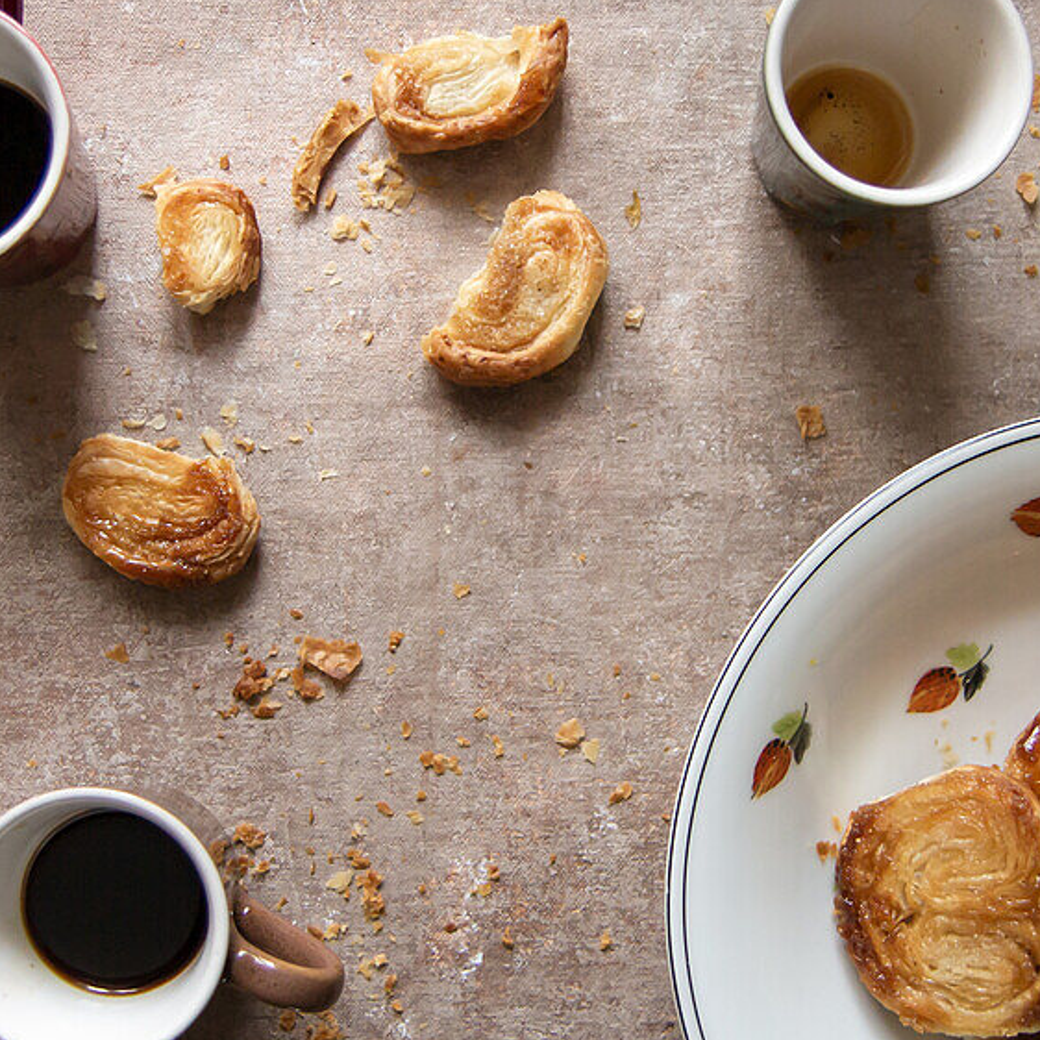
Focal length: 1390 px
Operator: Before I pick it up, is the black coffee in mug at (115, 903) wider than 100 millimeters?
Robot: No.
